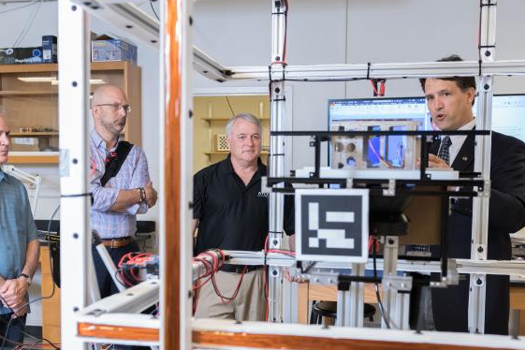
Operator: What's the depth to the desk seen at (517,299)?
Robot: Roughly 368.0 cm from the viewpoint.
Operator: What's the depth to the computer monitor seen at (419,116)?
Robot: Roughly 460.7 cm from the viewpoint.
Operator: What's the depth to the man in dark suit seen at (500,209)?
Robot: Roughly 247.4 cm from the viewpoint.
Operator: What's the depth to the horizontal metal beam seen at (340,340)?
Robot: Roughly 165.9 cm from the viewpoint.
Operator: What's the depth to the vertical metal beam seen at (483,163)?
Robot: Roughly 243.8 cm from the viewpoint.
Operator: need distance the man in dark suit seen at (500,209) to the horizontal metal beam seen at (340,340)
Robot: Close to 111.8 cm.
